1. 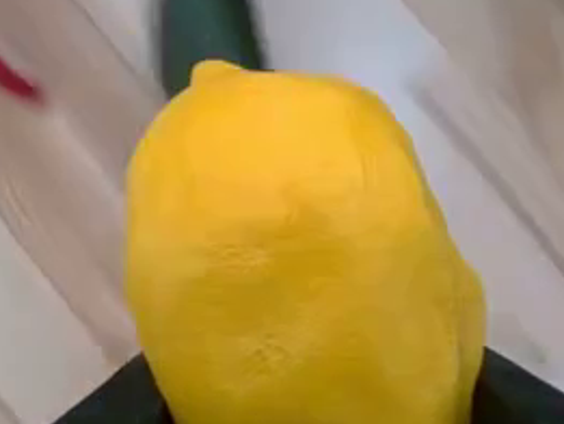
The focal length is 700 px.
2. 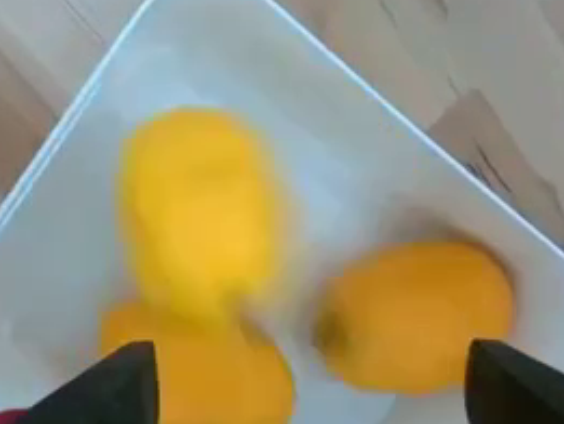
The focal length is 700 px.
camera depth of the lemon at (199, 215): 198 mm
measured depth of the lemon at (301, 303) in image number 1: 82 mm
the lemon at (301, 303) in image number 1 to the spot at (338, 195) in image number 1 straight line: 14 mm
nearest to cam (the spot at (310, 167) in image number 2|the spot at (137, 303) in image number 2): the spot at (137, 303) in image number 2
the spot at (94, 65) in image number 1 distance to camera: 276 mm
